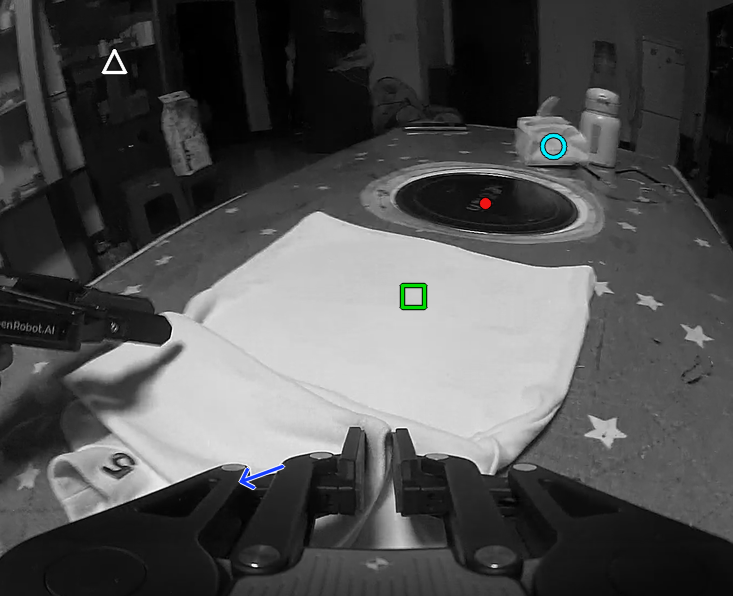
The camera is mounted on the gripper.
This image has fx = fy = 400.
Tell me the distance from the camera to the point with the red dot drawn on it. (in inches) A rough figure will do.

about 19 inches

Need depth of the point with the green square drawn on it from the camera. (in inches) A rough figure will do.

about 11 inches

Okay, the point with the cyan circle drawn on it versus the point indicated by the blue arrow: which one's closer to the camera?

the point indicated by the blue arrow

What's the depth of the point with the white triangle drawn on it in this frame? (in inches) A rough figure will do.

about 66 inches

